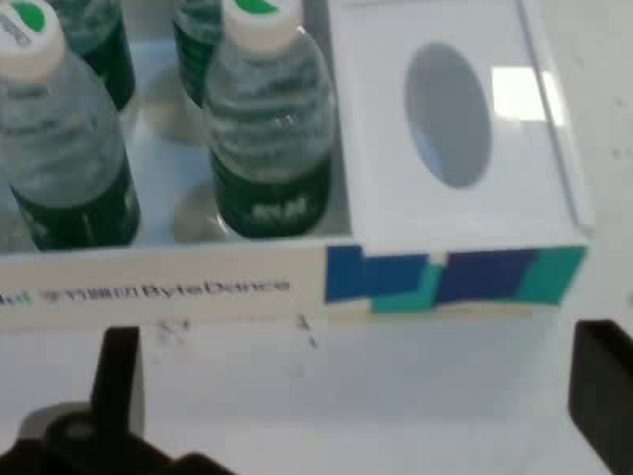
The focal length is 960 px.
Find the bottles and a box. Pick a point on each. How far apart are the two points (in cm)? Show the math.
Bottles: at (262, 107), depth ~ 41.1 cm
Box: at (144, 293), depth ~ 49.2 cm
Difference in the image plane ~ 10.3 cm
Depth difference = 49.2 - 41.1 = 8.1 cm
Total distance = sqrt(difference in the image plane**2 + depth difference**2) = sqrt(10.3**2 + 8.1**2) = 13.1 cm
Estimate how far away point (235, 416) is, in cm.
49.0
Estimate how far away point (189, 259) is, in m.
0.461
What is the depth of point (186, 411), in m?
0.495
